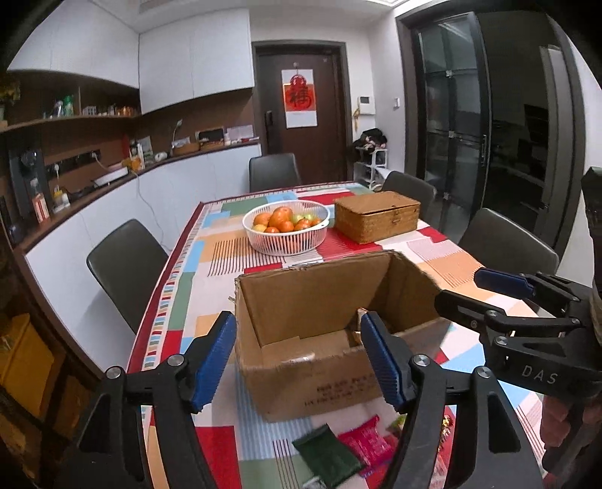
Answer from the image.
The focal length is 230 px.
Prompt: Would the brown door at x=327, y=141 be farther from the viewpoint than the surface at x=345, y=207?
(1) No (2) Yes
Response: 2

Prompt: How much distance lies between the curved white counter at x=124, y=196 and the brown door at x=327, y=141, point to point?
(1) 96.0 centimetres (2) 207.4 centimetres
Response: 2

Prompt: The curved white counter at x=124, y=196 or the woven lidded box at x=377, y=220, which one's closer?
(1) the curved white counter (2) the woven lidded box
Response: 2

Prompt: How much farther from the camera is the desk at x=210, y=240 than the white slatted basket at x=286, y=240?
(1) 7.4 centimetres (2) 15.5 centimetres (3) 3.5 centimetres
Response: 2

